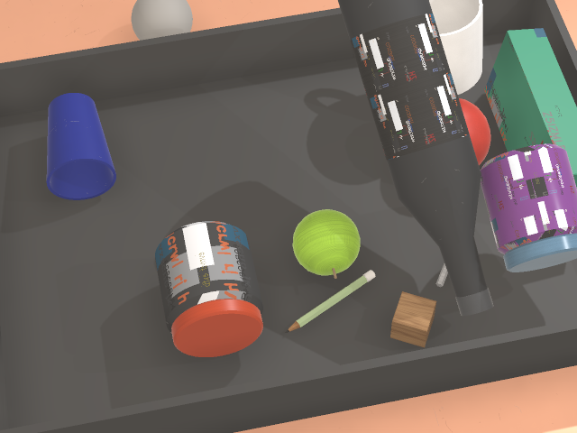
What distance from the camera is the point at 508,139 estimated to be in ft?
4.026

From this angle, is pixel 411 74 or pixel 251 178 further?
pixel 251 178

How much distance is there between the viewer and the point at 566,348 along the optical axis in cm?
107.5

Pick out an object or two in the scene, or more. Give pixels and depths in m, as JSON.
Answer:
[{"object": "ball", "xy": [160, 18], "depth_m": 1.272}, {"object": "cup", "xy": [76, 143], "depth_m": 1.172}]

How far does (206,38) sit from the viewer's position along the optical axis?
48.70 inches

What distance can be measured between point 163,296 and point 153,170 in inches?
7.37

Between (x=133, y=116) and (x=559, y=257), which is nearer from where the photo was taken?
(x=559, y=257)

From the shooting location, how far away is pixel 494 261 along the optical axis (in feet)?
3.831

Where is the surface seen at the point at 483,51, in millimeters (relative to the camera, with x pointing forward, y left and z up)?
(1311, -207, 175)

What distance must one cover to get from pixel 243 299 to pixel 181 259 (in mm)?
65

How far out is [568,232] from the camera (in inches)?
41.37

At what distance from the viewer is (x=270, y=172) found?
122.8 centimetres

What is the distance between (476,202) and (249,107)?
0.986 ft

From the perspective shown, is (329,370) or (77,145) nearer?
(329,370)

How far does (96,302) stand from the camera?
1.150m

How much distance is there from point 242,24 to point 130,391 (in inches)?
15.24

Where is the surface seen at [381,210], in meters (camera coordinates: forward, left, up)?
(1.201, -0.091, 0.006)

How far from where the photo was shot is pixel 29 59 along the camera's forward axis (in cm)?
122.0
